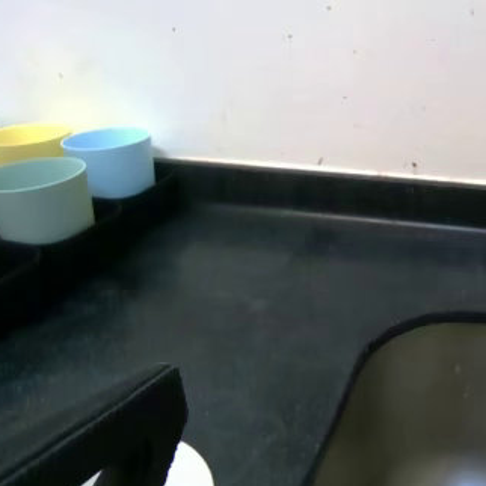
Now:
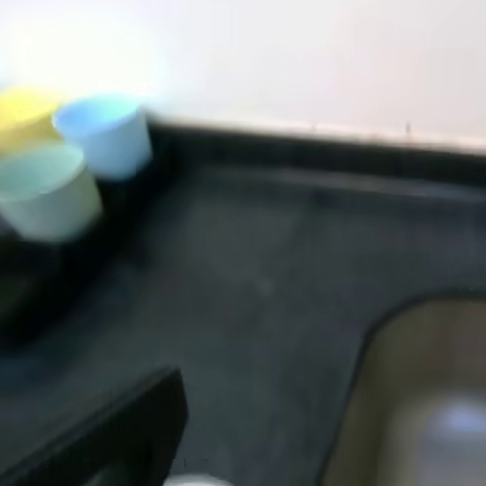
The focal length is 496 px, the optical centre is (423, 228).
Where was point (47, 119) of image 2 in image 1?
[55, 141]
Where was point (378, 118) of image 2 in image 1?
[384, 154]
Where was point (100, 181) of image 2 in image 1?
[96, 198]
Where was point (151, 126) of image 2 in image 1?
[157, 160]
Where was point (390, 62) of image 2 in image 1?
[398, 95]
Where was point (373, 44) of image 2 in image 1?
[383, 77]
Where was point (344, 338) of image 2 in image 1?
[340, 353]
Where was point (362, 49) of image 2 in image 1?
[372, 82]
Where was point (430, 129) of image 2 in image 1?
[437, 164]
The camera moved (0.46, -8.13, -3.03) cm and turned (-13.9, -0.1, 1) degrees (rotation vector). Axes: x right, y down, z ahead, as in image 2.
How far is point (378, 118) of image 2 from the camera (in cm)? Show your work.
Match in image 1: (384, 154)
Lens distortion: small
Corrected for the turn = (384, 154) rotated by (13.9, 0.1, -1) degrees = (380, 24)
Disparity in y = 24 - 118 = -94 px
Pixels from centre = 24 - 228 = -204 px
Depth = (focal length * move down - pixels from centre * move ahead) / disparity = (496 * (-8.13) - (-204) * (-3.03)) / (-94) = (-4032.48 - 618.12) / (-94) = -4650.6 / (-94) = 49.5 cm
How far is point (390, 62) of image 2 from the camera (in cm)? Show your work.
Match in image 1: (398, 95)
Lens distortion: small
Corrected for the turn = (398, 95) rotated by (13.9, 0.1, -1) degrees = (393, -45)
Disparity in y = -45 - 62 = -107 px
Pixels from centre = -45 - 228 = -273 px
Depth = (focal length * move down - pixels from centre * move ahead) / disparity = (496 * (-8.13) - (-273) * (-3.03)) / (-107) = (-4032.48 - 827.19) / (-107) = -4859.67 / (-107) = 45.4 cm
